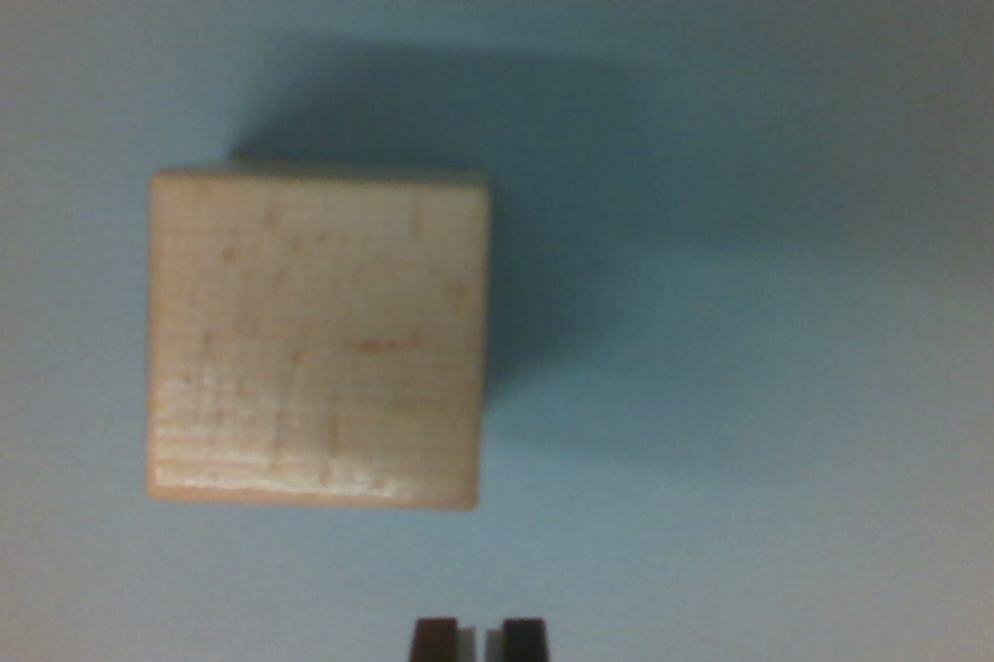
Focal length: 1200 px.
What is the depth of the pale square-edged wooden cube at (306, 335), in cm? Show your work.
True size ≈ 4.4 cm
Edges: (149, 330), (483, 341)
Apparent size = sqrt((483 - 149)^2 + (341 - 330)^2) = 334 px
Distance = focal length * true size / apparent size = 1200 * 4.4 / 334 = 15.8 cm
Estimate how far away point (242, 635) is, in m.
0.206
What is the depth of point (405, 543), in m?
0.204
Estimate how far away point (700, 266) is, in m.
0.200
